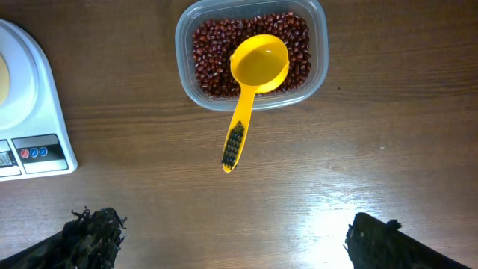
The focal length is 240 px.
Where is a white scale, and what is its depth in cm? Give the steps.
Pixel: (37, 155)
Opposite edges: (38, 46), (38, 176)
Apparent size = 176 - 46 = 130 px
True size ~ 18.6 cm
Depth = focal length * true size / apparent size = 240 * 18.6 / 130 = 34.3 cm
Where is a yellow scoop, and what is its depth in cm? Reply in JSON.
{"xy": [259, 58], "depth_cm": 27.6}
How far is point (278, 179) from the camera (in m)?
0.357
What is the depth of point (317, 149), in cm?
34.7
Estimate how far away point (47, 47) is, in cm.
33.8
